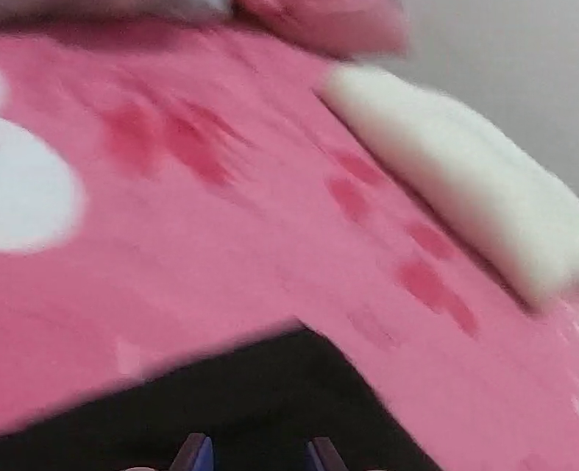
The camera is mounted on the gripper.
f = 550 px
the depth at the black garment at (258, 396)? Answer in cm.
21.5 cm or so.

Which has the larger distance to the camera, the folded white cloth at (464, 168) or the pink floral bed at (185, 219)?
The folded white cloth lies farther out.

Range to point (474, 154)? Answer in cm.
46.5 cm.

Checking: how far is point (531, 32) from my camera right now? Answer in cm.
Maybe 122.4 cm.

what depth is point (383, 280) at
Answer in cm.
Estimated at 35.2 cm.

Along the viewing direction, how far away is point (88, 94)? Answer in cm.
Somewhere near 34.4 cm.

How far away does point (357, 76) sit from the point where this was shot? Answer in cm.
Around 52.0 cm.

If I'm looking through this camera, how far away is point (128, 405)? Answer in cm.
Close to 18.8 cm.

